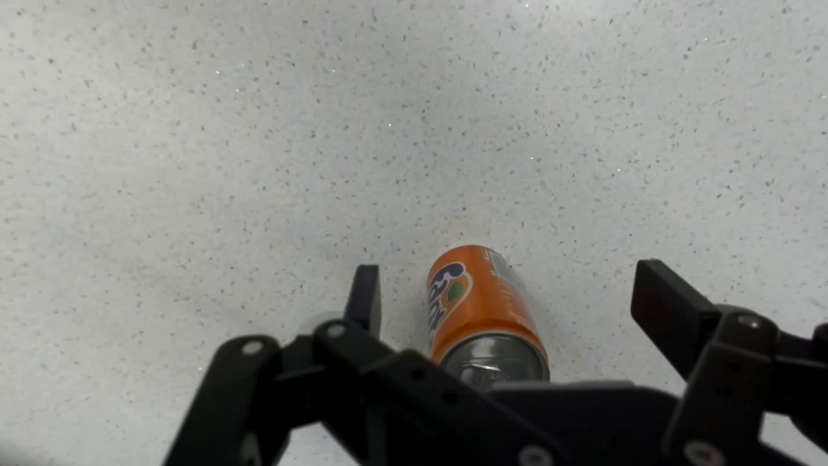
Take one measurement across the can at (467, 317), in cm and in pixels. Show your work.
Actual size: about 5.2 cm
Edges: (428, 323), (528, 310)
Apparent size = sqrt((528 - 428)^2 + (323 - 310)^2) = 101 px
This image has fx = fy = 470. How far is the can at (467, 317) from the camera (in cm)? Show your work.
Depth = focal length * actual size / apparent size = 470 * 5.2 / 101 = 24.2 cm
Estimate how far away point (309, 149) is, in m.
0.287
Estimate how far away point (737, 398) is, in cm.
8.6
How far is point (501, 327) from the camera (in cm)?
21.8
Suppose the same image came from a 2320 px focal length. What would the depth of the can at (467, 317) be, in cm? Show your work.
Depth = focal length * actual size / apparent size = 2320 * 5.2 / 101 = 119.4 cm
